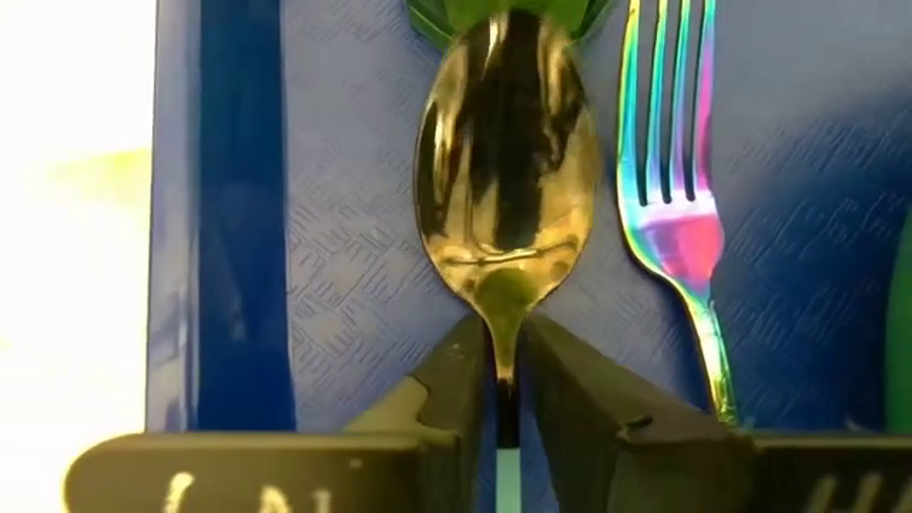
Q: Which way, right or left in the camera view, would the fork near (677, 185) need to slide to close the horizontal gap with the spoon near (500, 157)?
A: Left
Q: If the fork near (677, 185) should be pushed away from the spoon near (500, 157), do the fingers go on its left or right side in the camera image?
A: Left
